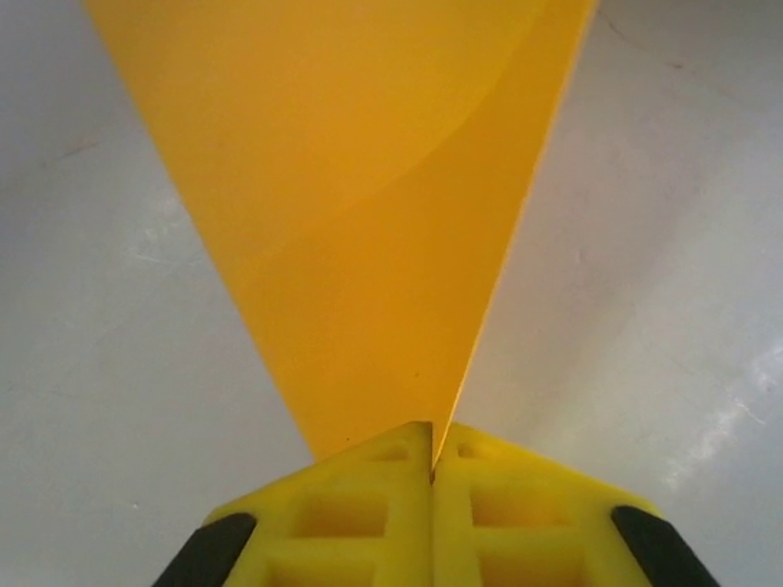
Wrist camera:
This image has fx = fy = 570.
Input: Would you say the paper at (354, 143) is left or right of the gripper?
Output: left
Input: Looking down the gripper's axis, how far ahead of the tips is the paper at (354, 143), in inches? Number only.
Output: 1.5
